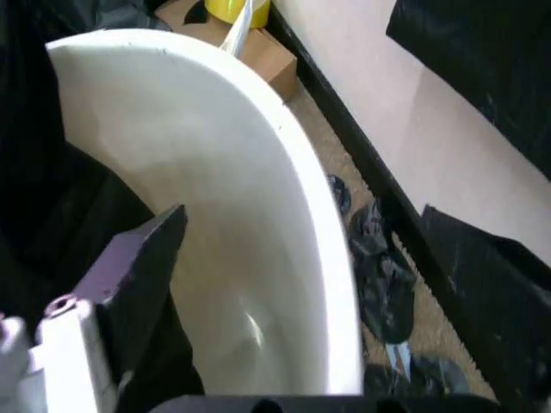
[INFO] range delta point [127, 23] minus point [504, 117]: 32 cm.
[INFO] viewer distance to point [404, 352]: 32 cm.
[INFO] point [433, 353] depth: 32 cm.
